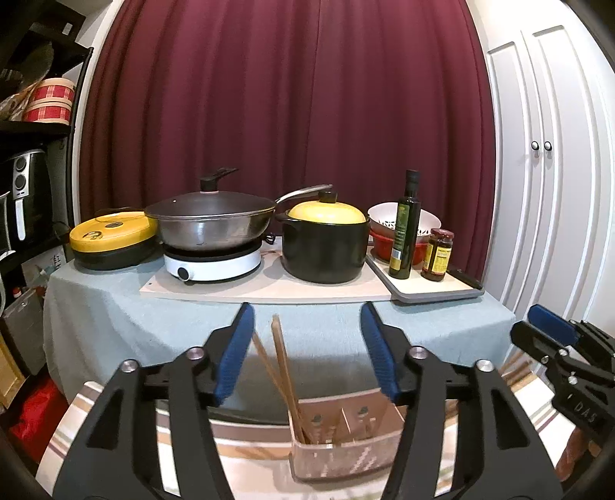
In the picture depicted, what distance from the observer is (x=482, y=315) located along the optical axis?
18.21 inches

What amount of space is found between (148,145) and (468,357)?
128.5 centimetres

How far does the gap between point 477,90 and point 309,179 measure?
0.81 metres

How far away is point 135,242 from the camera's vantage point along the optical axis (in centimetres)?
46.7

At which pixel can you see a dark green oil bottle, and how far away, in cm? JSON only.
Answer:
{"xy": [404, 227], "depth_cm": 52.7}

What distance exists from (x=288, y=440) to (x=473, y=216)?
92.4cm

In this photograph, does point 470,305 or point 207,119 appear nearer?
point 470,305

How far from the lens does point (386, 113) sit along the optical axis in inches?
31.11

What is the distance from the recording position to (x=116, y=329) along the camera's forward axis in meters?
0.36

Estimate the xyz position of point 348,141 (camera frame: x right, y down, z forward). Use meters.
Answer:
(0.150, -0.399, 0.810)

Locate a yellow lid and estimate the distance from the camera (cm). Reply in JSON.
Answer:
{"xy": [326, 213], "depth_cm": 51.9}

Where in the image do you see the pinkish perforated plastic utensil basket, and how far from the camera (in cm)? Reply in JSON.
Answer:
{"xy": [346, 448], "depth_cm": 16.5}

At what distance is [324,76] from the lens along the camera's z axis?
0.70 metres

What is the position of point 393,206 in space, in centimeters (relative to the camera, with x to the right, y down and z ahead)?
(29.5, -14.4, 77.0)

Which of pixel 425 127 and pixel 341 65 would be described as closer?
pixel 341 65

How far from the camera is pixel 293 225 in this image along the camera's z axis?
1.735 feet

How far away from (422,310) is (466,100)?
2.709 feet

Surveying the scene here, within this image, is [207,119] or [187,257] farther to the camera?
[207,119]

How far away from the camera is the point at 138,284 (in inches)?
17.44

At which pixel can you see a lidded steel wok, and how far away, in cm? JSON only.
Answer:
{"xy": [211, 223], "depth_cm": 42.6}

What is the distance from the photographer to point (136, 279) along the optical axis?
453 millimetres
